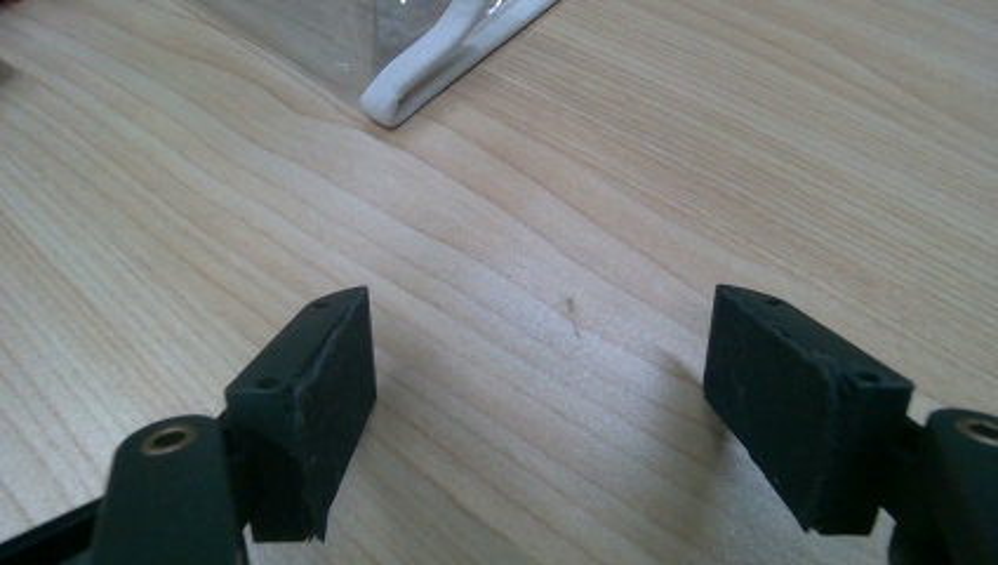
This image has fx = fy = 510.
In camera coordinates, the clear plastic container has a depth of 6 inches.
